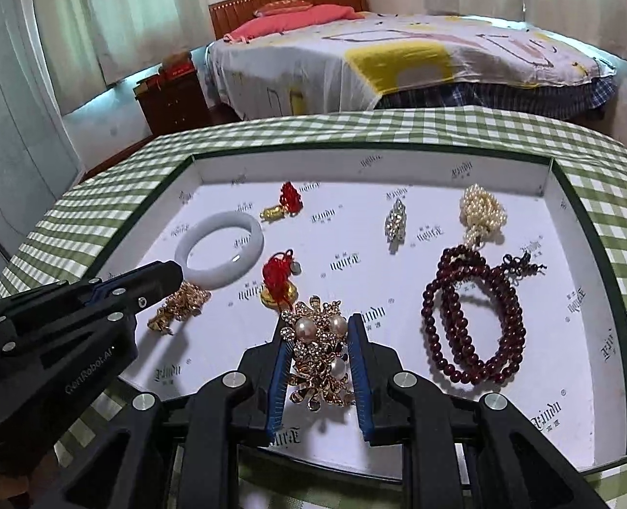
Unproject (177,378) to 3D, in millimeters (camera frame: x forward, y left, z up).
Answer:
(146, 77, -70)

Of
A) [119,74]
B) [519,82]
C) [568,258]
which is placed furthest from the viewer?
[119,74]

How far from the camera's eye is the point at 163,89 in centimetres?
160.2

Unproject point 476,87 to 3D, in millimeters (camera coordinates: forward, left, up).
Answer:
(475, -331, 340)

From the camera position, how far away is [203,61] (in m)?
1.81

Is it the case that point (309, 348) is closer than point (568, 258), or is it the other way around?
point (309, 348)

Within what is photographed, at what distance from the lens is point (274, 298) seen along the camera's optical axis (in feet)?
0.55

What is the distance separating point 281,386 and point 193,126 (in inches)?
86.65

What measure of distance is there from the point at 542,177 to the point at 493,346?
0.483ft

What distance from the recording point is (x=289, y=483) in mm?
102

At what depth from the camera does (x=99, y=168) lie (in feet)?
6.42

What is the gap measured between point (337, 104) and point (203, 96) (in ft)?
5.76

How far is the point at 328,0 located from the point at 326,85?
2.32 metres

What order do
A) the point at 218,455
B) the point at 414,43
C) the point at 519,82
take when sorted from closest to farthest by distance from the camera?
the point at 218,455 → the point at 414,43 → the point at 519,82

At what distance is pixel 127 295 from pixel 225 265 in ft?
0.25

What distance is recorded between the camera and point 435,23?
90.0cm

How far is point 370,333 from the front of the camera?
146 millimetres

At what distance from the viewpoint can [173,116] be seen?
5.779 feet

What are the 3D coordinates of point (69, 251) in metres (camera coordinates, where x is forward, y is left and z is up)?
(0.275, 0.299, 0.003)

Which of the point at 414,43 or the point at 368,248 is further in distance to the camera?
the point at 414,43

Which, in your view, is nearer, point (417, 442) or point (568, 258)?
point (417, 442)

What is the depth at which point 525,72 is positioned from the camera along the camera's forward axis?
1.655ft

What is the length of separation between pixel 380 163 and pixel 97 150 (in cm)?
262.0
